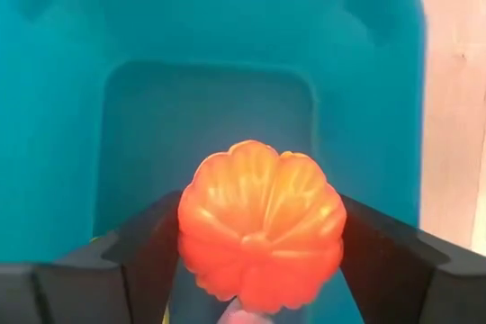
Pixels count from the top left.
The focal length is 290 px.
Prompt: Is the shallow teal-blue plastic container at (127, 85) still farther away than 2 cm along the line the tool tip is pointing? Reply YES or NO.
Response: YES.

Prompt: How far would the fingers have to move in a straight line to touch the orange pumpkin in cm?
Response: 2.6 cm.

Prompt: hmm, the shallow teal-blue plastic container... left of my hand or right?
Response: Left.

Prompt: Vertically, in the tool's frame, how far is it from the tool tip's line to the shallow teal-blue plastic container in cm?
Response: Up: 4.0 cm.

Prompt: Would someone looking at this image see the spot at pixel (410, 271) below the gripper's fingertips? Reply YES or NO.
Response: YES.

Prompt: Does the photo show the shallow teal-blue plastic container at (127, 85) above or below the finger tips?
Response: Above.

